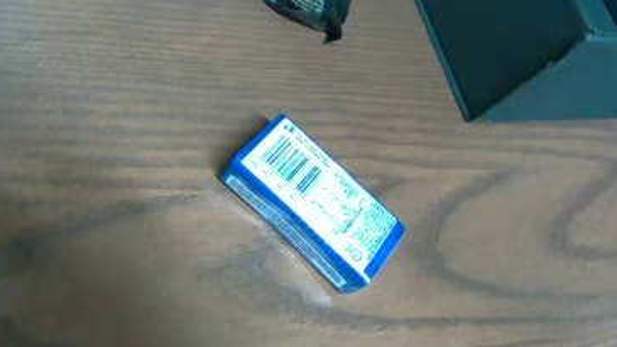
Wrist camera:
* **depth order the surface at (245, 122) vs the surface at (612, 313) - farther:** The surface at (612, 313)
* **more remote of the surface at (178, 12) and the surface at (117, 229):** The surface at (178, 12)
* **sensor-to-surface at (88, 104) distance:** 0.228 m
